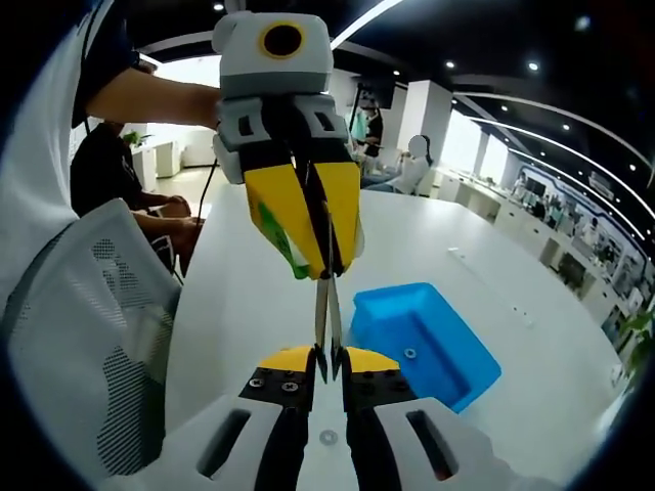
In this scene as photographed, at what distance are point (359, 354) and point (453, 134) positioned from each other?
537.4cm

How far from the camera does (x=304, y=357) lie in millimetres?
91

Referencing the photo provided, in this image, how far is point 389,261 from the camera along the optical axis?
0.409 meters

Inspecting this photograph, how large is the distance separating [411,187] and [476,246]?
1.684m

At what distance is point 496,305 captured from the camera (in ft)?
1.091

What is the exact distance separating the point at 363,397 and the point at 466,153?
5.789 metres

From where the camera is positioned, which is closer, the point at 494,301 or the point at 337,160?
the point at 337,160

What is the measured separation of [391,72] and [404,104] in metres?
0.798

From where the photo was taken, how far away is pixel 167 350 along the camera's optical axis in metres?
0.186

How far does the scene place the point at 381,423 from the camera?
46 mm

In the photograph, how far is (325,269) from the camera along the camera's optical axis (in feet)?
0.264

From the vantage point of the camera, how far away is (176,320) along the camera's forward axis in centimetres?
20.8

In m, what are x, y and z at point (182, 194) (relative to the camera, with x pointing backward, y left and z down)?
(-2.375, 1.989, -0.751)

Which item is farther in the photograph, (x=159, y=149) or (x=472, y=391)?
(x=159, y=149)

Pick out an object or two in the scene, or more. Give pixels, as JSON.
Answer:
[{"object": "silver tweezers", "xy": [321, 306]}]

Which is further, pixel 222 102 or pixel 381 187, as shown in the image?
pixel 381 187

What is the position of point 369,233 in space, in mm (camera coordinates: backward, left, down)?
(-503, -95, -39)

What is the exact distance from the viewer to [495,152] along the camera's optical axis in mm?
4012
